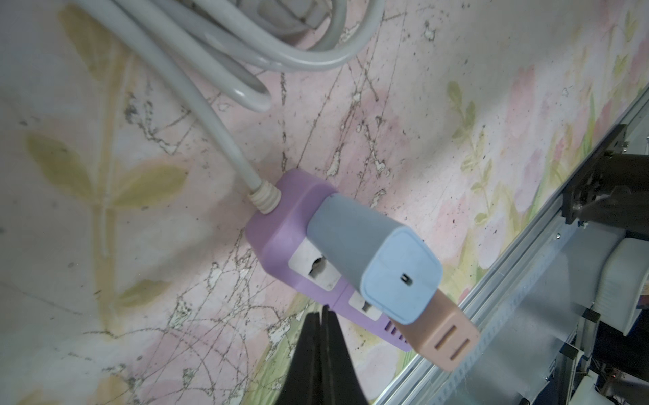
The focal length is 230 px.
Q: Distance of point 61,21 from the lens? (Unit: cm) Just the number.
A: 7.7
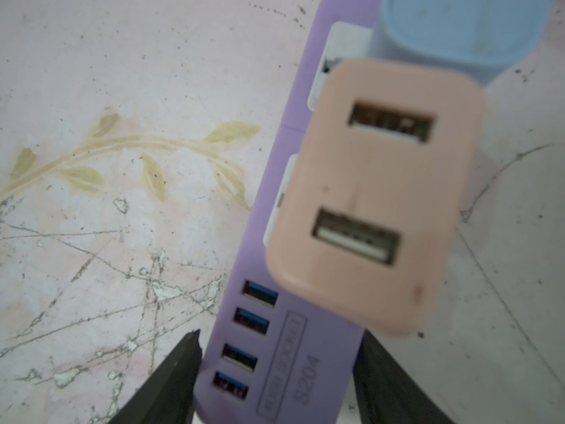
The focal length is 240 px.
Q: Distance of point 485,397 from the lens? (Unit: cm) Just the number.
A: 10.5
